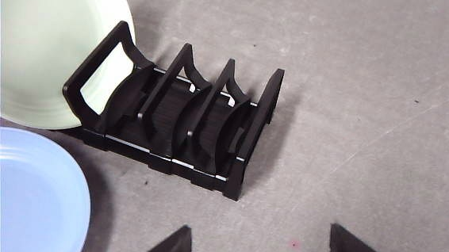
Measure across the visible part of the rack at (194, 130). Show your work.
Real size ≈ 17.3 cm
Edge pixels: (79, 66), (259, 135)
Size in the image = sqrt((259 - 79)^2 + (135 - 66)^2) = 193 px
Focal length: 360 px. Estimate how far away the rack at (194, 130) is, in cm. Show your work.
Depth = focal length * real size / size in the image = 360 * 17.3 / 193 = 32.3 cm
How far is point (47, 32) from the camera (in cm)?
35.5
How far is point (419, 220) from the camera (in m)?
0.378
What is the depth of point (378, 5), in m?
0.573
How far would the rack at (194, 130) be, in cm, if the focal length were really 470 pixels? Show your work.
Depth = focal length * real size / size in the image = 470 * 17.3 / 193 = 42.1 cm
